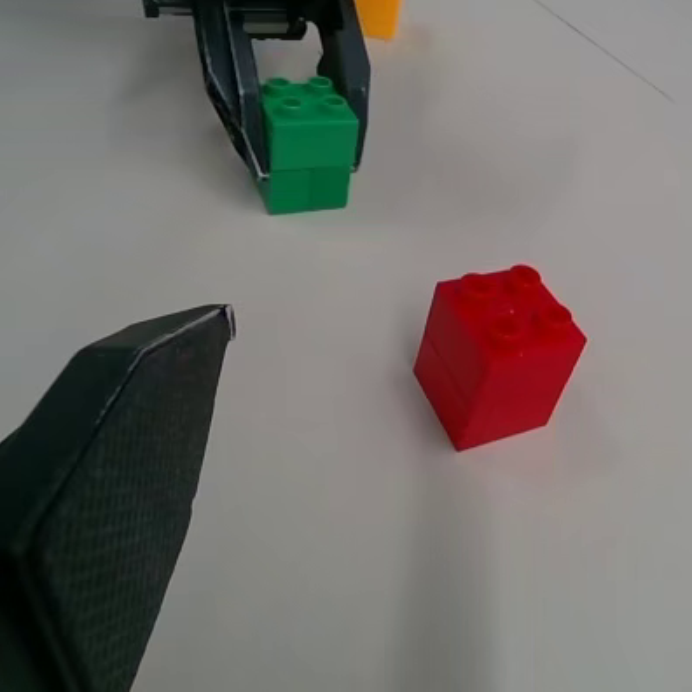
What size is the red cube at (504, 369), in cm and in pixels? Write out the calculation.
True size ≈ 4.6 cm
Edges: (476, 275), (522, 430)
Apparent size = √((522 − 476)² + (430 − 275)²) = 162 px
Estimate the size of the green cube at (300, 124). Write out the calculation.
True size ≈ 3.0 cm
Edges: (265, 126), (356, 121)
Apparent size = √((356 − 265)² + (126 − 121)²) = 91 px
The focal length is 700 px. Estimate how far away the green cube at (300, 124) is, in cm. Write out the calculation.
Depth = focal length × true size / apparent size = 700 × 3.0 / 91 = 23.1 cm
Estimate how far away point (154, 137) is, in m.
0.268
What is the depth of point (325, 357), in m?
0.207
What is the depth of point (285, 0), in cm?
27.3
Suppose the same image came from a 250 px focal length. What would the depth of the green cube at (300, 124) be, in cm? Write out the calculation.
Depth = focal length × true size / apparent size = 250 × 3.0 / 91 = 8.2 cm
